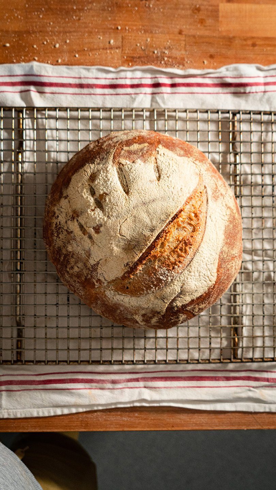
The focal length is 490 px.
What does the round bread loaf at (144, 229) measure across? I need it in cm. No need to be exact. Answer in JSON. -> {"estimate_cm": 23}
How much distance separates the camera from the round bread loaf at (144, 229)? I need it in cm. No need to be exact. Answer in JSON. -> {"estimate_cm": 55}
